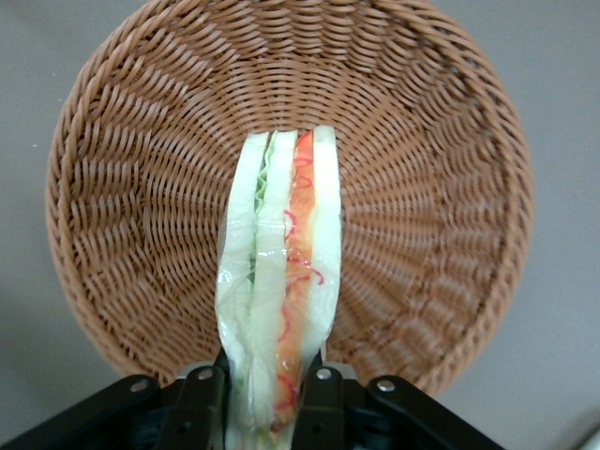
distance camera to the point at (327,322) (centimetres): 14
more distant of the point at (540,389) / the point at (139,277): point at (540,389)
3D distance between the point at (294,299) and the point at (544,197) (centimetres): 24
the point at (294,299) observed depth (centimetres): 14
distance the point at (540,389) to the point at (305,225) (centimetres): 28
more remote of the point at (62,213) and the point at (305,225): point at (62,213)
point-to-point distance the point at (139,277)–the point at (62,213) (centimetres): 7
